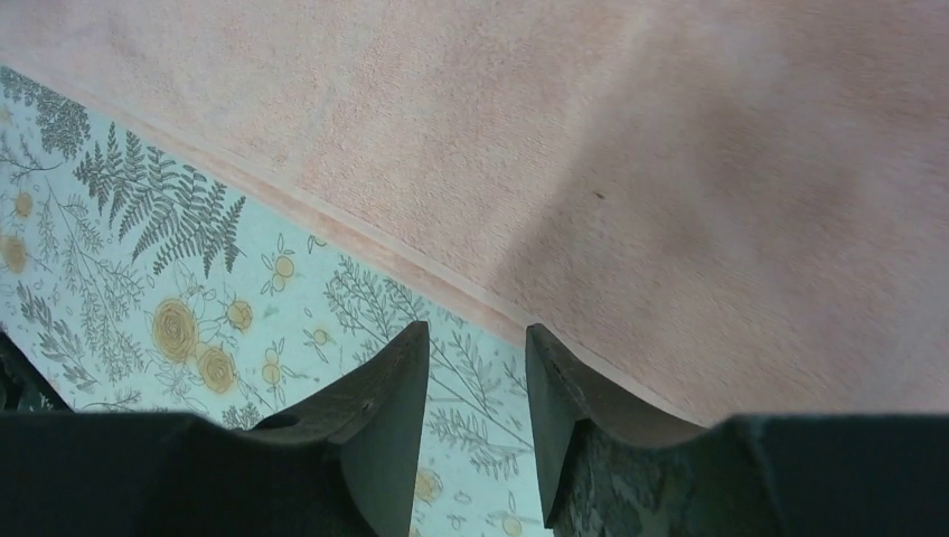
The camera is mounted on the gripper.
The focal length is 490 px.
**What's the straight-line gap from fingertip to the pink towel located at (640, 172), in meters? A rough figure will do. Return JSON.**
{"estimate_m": 0.10}

